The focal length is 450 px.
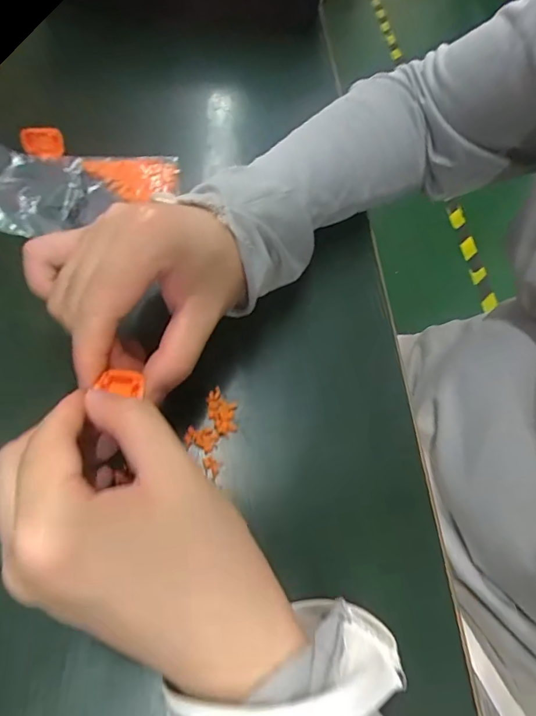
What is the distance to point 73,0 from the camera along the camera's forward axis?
0.418 metres

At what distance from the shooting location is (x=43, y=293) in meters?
0.235

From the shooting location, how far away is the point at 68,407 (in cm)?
19.2

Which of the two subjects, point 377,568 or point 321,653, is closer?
point 321,653

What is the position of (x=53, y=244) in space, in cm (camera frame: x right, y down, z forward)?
(-11.1, -5.8, 23.3)

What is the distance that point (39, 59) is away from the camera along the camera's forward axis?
532mm

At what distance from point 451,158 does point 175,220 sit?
0.807 feet

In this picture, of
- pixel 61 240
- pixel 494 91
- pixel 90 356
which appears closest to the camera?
pixel 90 356

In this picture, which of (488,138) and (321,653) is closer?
(321,653)

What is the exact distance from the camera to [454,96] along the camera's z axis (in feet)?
1.095

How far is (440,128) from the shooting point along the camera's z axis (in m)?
0.348

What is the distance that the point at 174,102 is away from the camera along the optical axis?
0.668 m

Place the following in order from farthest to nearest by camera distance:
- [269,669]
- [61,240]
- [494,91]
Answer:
[494,91] → [61,240] → [269,669]

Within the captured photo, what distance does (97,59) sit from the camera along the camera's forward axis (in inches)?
20.97

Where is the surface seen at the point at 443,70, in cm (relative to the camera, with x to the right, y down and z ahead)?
(13.3, -21.8, 34.2)

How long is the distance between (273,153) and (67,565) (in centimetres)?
28.2

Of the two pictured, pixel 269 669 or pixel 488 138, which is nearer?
pixel 269 669

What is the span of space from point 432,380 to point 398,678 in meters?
0.287

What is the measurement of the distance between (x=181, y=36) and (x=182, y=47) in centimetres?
1.8

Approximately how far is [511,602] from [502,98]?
1.170 feet

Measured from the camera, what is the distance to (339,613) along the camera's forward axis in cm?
17.2

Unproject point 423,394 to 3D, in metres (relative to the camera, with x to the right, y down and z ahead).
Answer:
(0.143, 0.034, 0.416)

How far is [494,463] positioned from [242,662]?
0.240 meters
